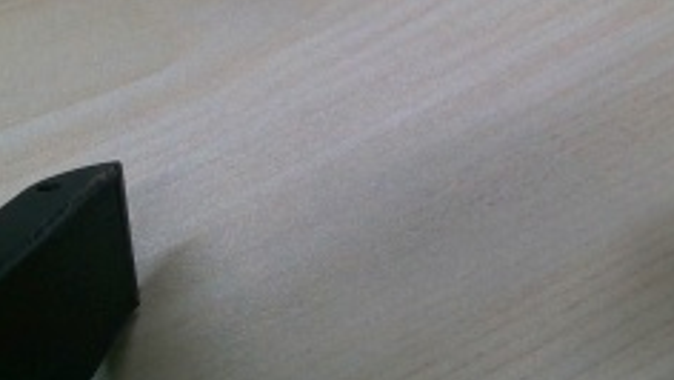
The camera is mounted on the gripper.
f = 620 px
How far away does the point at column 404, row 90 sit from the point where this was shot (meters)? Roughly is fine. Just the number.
0.12

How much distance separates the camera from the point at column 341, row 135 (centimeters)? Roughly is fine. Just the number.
11

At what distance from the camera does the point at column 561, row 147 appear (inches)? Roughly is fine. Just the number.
4

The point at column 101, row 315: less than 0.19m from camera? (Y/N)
Y

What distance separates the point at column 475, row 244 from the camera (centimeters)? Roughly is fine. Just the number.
10

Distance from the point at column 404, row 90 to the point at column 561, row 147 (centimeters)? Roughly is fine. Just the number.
3

